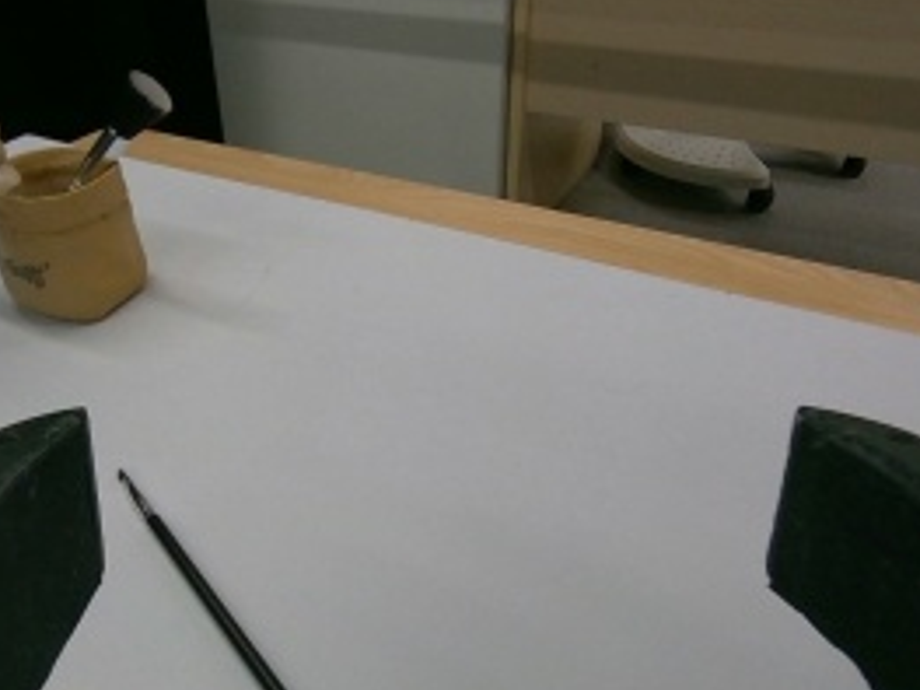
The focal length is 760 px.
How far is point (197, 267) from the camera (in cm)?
47.5
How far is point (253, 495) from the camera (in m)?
0.316
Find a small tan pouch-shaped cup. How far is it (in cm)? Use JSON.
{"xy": [64, 243], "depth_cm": 40.1}
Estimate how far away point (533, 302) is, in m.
0.422
